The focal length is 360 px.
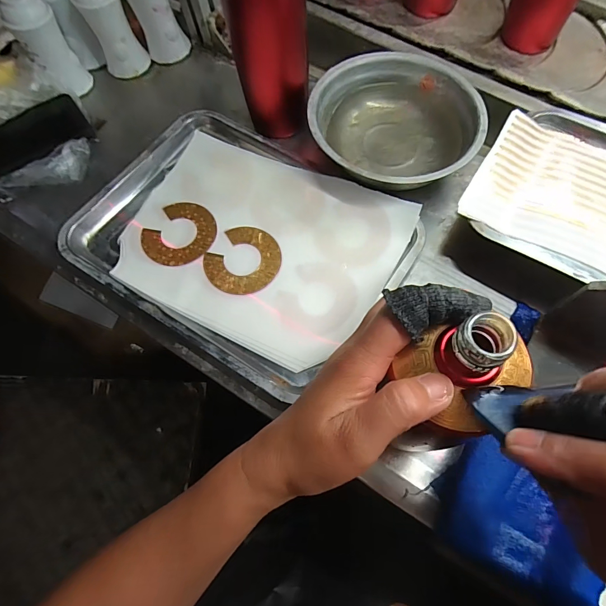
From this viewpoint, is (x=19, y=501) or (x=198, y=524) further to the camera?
(x=19, y=501)

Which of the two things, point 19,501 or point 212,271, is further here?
point 19,501

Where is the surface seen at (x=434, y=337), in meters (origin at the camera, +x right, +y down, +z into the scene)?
(0.070, 0.019, 0.184)

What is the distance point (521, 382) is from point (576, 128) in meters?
0.39

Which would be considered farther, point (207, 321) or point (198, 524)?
point (207, 321)

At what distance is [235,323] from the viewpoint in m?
0.38

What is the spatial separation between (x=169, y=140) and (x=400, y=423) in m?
0.47

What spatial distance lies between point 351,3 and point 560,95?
322 millimetres

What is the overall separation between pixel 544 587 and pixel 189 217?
49.4 cm

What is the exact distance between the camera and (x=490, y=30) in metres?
0.53

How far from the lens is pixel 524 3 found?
0.48 meters

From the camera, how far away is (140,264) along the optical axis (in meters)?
0.42

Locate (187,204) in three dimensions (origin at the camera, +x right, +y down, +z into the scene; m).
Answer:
(-0.135, -0.114, 0.460)

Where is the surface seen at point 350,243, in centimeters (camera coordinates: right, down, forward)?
(5.5, -6.6, 41.7)

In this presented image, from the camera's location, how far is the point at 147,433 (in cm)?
71.5

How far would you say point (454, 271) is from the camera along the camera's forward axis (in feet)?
1.32

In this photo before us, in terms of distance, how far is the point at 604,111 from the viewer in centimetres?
45.6

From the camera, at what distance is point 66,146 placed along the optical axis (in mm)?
509

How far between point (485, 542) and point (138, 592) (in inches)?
9.90

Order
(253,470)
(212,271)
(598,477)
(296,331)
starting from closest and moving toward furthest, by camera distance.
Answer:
(598,477)
(253,470)
(296,331)
(212,271)

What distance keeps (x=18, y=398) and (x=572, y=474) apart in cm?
93.2

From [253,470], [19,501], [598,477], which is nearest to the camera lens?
[598,477]

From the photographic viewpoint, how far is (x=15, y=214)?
46.7 cm
